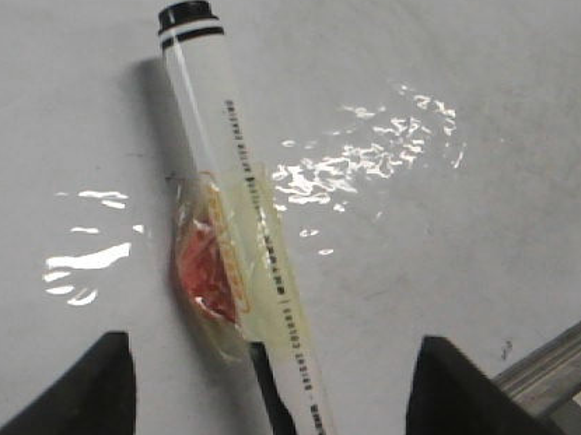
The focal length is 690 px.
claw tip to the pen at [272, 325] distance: 4.6 cm.
